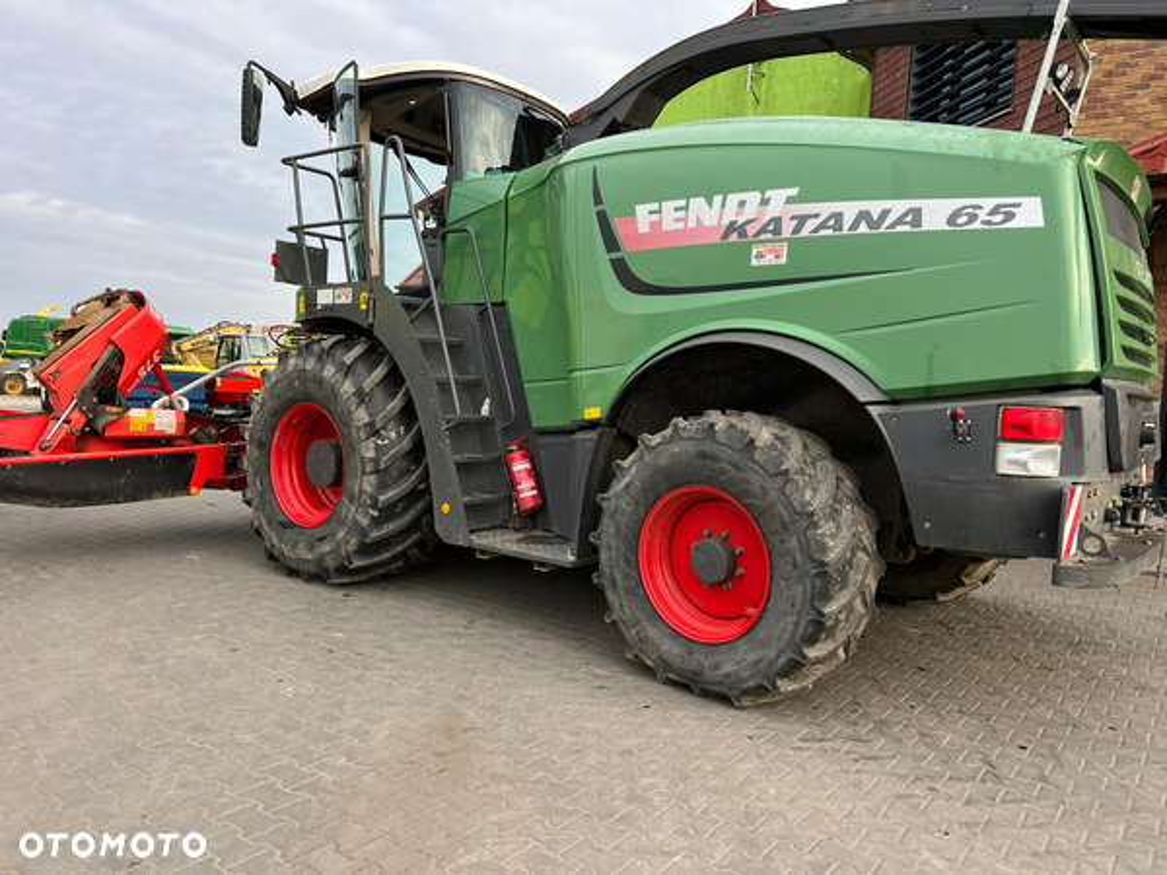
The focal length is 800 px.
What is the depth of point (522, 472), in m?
3.975
